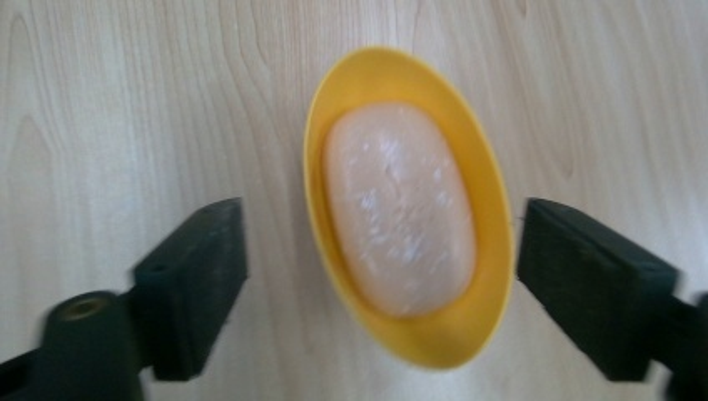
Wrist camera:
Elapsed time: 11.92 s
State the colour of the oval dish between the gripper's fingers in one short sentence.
The oval dish is yellow.

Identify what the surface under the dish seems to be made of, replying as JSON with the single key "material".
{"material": "wood"}

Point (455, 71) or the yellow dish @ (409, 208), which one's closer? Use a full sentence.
Between point (455, 71) and the yellow dish @ (409, 208), the nearer to the camera turns out to be the yellow dish @ (409, 208).

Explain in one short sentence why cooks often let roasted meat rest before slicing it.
Resting helps the meat keep its juices when it is cut.

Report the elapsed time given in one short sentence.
The elapsed time is 11.92 s.

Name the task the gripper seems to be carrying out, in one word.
Grasping

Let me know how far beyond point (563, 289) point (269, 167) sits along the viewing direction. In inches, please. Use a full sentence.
Point (269, 167) is farther from the camera than point (563, 289) by 4.6 inches.

